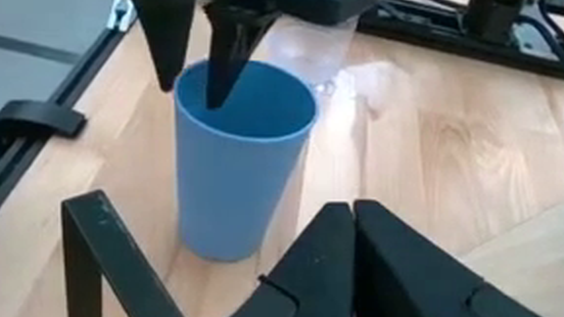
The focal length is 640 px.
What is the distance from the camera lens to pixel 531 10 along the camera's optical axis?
702 millimetres

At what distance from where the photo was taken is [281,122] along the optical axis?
0.384 metres

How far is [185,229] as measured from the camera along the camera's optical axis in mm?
392

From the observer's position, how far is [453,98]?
601 millimetres

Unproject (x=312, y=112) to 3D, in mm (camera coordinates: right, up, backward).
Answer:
(17, 26, -352)

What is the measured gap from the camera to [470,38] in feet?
2.213

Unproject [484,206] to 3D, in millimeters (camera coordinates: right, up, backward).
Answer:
(155, -36, -485)

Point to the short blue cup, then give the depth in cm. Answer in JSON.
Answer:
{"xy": [241, 179], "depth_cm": 34.1}

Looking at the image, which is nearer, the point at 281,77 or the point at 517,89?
the point at 281,77

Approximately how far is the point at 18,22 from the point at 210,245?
1.996m

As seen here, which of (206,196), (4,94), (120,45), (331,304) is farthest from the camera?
(4,94)

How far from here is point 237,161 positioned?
1.083 feet

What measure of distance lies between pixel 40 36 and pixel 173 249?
1.893m

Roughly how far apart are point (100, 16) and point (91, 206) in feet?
7.338

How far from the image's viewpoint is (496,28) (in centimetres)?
66.6

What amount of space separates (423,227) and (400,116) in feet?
0.460

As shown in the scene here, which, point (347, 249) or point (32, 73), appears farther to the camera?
point (32, 73)

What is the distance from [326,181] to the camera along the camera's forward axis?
473mm
